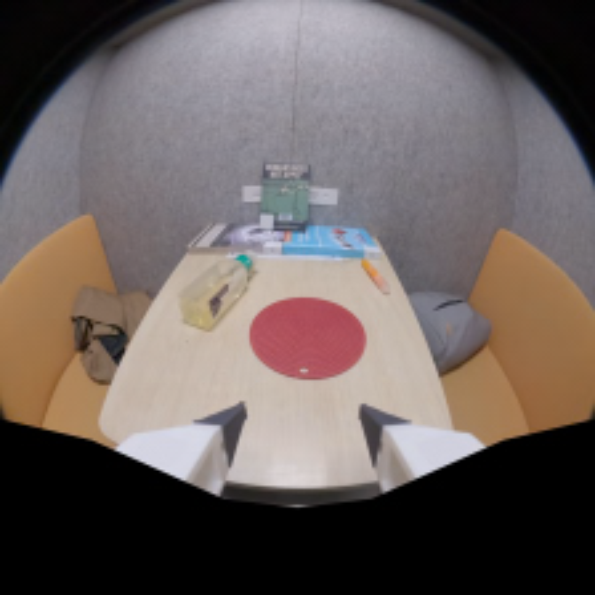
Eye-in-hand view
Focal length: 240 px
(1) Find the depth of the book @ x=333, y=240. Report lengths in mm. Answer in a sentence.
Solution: The range from the camera to the book @ x=333, y=240 is 615 mm.
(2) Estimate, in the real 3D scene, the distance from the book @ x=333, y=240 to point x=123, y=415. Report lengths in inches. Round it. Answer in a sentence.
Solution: The vector from the book @ x=333, y=240 to point x=123, y=415 has a length of 24 in.
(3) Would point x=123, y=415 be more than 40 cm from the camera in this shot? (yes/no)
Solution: No
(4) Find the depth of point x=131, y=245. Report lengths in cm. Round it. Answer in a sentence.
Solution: The distance between the lens and point x=131, y=245 is 74 cm.
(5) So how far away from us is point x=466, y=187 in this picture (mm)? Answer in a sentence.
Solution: The camera is separated from point x=466, y=187 by 599 mm.
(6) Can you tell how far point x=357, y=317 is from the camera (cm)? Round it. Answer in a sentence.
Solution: Seen from the camera, point x=357, y=317 lies at a depth of 39 cm.
